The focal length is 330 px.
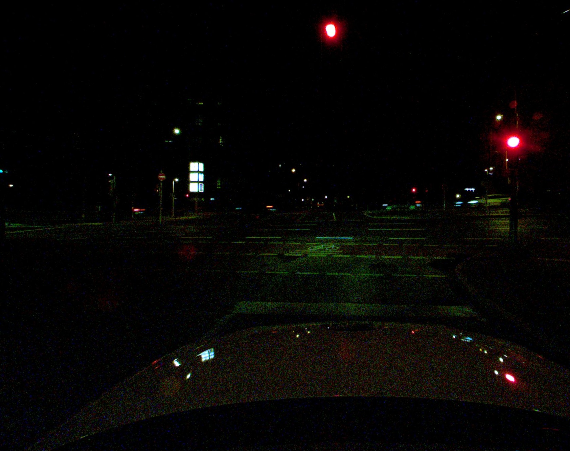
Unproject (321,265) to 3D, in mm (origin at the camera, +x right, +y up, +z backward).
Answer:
(909, -966, -8023)

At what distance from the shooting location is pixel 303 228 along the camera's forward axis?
58.8 feet

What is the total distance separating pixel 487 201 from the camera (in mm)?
32147

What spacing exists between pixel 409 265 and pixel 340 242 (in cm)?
430

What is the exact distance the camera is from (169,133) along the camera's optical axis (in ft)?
209

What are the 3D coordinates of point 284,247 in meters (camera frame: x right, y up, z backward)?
(0.02, -0.70, -11.09)

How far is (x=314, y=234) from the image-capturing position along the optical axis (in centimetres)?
1503

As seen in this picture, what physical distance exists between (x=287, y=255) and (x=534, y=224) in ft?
47.3

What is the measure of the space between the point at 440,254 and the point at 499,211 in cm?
2207

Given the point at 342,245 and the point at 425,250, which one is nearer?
the point at 425,250

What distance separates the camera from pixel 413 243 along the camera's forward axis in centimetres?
1105

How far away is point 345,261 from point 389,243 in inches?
138

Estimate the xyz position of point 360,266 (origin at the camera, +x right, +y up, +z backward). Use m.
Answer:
(1.76, -0.96, -7.60)

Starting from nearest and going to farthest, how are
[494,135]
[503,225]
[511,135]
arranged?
[511,135]
[503,225]
[494,135]

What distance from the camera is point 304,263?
8136 millimetres

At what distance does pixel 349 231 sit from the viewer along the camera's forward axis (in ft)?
51.6

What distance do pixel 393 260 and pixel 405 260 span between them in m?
0.30

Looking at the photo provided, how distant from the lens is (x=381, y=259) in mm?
8278

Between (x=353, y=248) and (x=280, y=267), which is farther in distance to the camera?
(x=353, y=248)

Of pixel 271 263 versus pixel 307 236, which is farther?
pixel 307 236

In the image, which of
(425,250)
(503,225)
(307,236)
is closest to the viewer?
(425,250)

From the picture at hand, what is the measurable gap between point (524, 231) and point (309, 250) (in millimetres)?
10588

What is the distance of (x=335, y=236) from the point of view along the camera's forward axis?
13.7m
